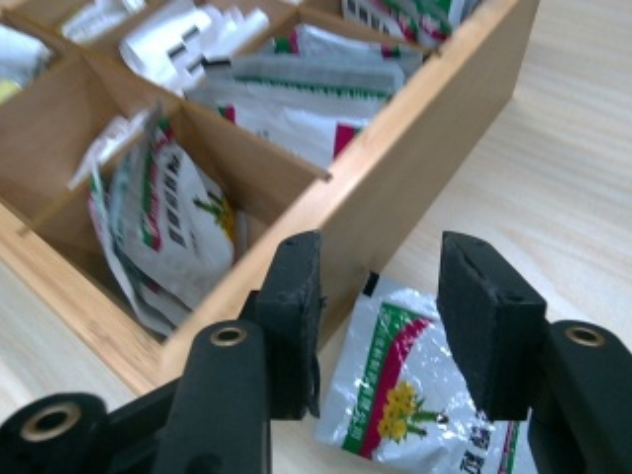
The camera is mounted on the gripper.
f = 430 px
measured depth of pixel (x=303, y=372)	0.074 m
sensor-to-tea sachet at (x=409, y=394) distance	0.160 m
depth at pixel (x=615, y=79)	0.239 m
pixel (x=595, y=208) vs pixel (x=471, y=60) depth delta	0.037 m
camera range to pixel (x=476, y=62)	0.166 m
more remote of pixel (x=117, y=190) and pixel (x=287, y=293)	Pixel (x=117, y=190)
pixel (x=595, y=208) to the tea sachet at (x=409, y=394) straight line	0.128 m
